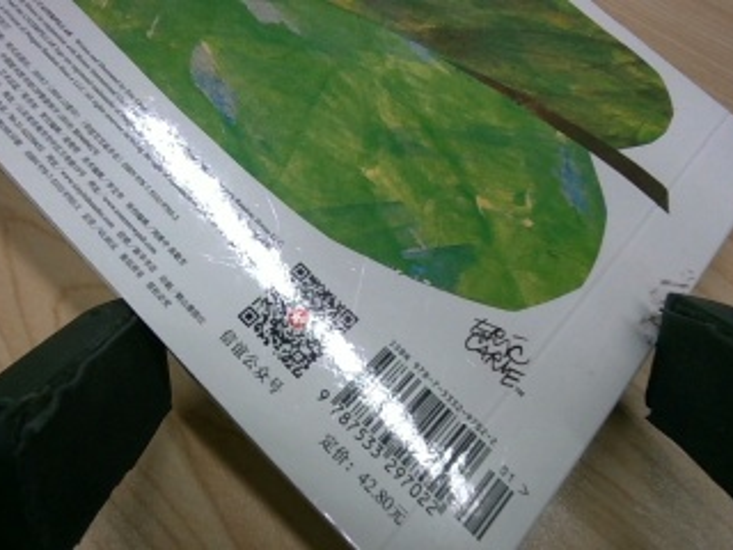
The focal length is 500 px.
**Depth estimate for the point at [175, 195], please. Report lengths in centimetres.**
8.5

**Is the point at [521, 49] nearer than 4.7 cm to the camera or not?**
nope

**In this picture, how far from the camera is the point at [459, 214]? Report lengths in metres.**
0.095

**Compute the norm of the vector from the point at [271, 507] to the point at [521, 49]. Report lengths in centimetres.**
11.1

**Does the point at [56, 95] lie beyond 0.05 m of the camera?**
yep

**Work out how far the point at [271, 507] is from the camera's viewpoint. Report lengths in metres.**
0.090

